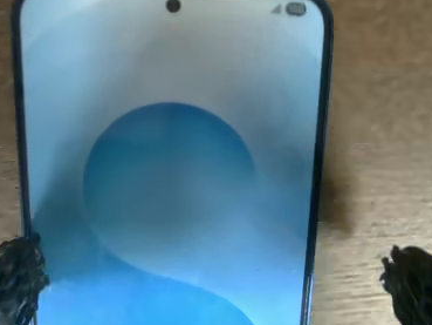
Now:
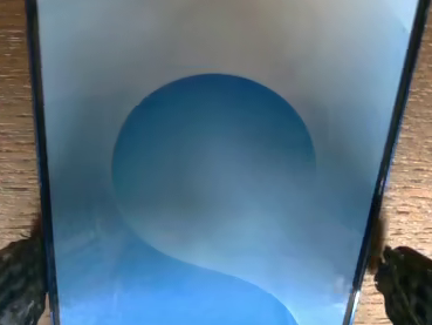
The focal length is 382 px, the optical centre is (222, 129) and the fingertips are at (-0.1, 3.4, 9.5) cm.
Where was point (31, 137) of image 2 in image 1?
[7, 168]
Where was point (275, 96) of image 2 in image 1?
[217, 119]
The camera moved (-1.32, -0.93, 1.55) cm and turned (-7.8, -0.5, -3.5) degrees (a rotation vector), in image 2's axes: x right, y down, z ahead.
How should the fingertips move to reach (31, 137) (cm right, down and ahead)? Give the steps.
Same point in image 1: (7, 168)
Lens distortion: small
Corrected for the turn = (7, 168) rotated by (7.8, 0.5, 3.5) degrees = (11, 103)
Shift in y = 103 - 137 = -34 px
Pixels from centre = 103 - 129 = -26 px
Depth = (focal length * move down - pixels from centre * move ahead) / shift = (382 * (-0.93) - (-26) * 1.55) / (-34) = (-355.26 - (-40.3)) / (-34) = -314.96 / (-34) = 9.3 cm
Right of the camera = (x - centre x) * depth / focal length = (31 - 222) * 9.3 / 382 = -4.7 cm
Down from the camera = (y - centre y) * depth / focal length = (137 - 129) * 9.3 / 382 = 0.2 cm
From the fingertips = (right, down, depth) - fingertips = (-4.7, 0.2, 9.3) - (-0.1, 3.4, 9.5) = (-4.6, -3.2, -0.2) cm
If I closed now, would that point be between the fingertips? no
